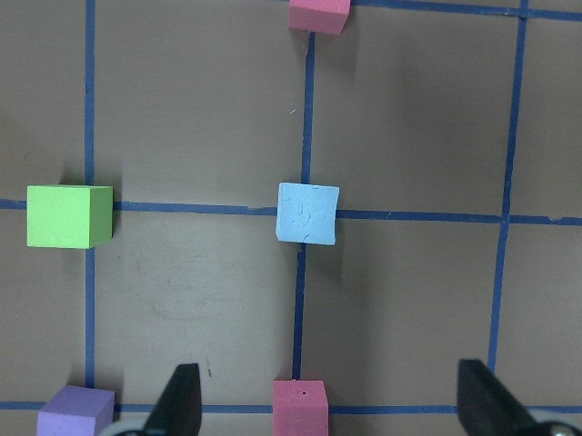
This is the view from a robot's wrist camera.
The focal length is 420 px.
Prompt: What's the distance to the surface at [323, 70] from the camera position? Use inches. Leave out the unit.
Response: 18.7

Prompt: Guess how far the surface at [384, 30] is from the lens. Use inches. Leave out the unit.
Response: 18.7

Prompt: What distance separates the surface at [508, 218] from the camera? Use inches. Leave out the unit.
Response: 19.8

Prompt: what depth is the surface at [26, 357] at
Use inches. Leave out the unit.
Response: 19.1

